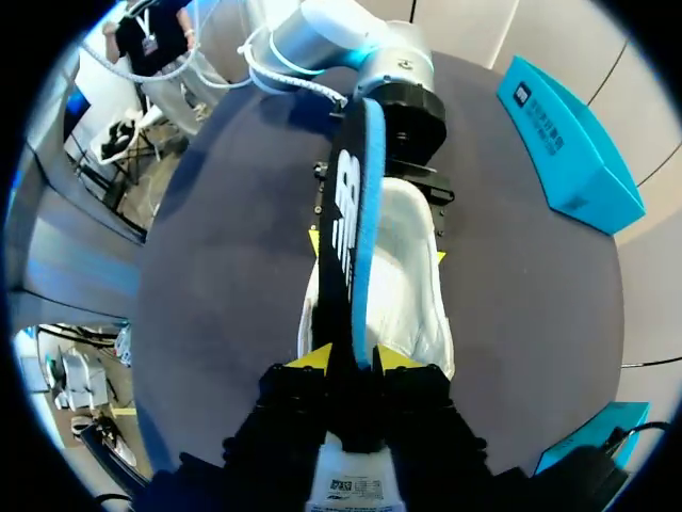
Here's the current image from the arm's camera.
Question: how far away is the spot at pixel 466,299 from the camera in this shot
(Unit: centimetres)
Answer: 22.2 centimetres

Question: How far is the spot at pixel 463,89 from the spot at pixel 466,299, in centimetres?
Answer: 47.1 centimetres

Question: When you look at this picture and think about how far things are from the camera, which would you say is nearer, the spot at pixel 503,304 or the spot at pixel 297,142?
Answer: the spot at pixel 503,304

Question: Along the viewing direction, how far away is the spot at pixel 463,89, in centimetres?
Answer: 35.3 centimetres

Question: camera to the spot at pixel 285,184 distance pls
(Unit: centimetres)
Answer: 25.6 centimetres

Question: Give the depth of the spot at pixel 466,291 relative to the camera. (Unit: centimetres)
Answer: 22.5 centimetres

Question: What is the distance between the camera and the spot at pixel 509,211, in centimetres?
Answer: 25.8 centimetres

